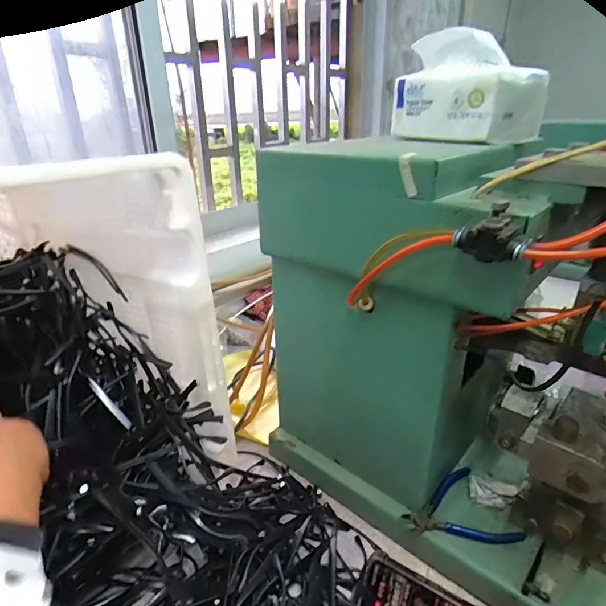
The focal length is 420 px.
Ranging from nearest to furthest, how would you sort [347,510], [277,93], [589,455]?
1. [589,455]
2. [347,510]
3. [277,93]

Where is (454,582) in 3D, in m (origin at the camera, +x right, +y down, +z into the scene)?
(0.161, 0.297, 0.450)

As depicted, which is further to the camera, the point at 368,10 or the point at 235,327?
the point at 368,10

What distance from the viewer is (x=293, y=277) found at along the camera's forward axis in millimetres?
487

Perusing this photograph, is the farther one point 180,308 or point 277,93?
point 277,93

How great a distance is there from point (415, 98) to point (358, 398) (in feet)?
1.178

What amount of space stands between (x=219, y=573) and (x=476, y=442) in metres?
0.359

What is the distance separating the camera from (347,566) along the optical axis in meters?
0.471

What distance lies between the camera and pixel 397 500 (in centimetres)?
49.7

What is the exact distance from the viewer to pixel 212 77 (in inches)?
46.11

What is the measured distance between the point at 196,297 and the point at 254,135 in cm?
97.8

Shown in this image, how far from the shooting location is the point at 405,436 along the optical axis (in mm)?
475

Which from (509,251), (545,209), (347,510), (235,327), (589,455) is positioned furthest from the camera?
(235,327)

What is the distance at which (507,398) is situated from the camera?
449 mm

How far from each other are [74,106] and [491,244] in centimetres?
92.5

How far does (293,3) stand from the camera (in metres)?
1.283

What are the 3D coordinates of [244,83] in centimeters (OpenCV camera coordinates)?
(-17.1, -64.3, 124.0)

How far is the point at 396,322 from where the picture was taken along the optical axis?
0.422 m

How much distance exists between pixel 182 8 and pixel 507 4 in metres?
1.827

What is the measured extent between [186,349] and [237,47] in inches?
42.49

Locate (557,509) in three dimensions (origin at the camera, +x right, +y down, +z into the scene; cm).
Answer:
(25.5, 20.7, 42.5)

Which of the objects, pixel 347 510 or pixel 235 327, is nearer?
pixel 347 510

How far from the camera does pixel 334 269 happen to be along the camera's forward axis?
0.447 m
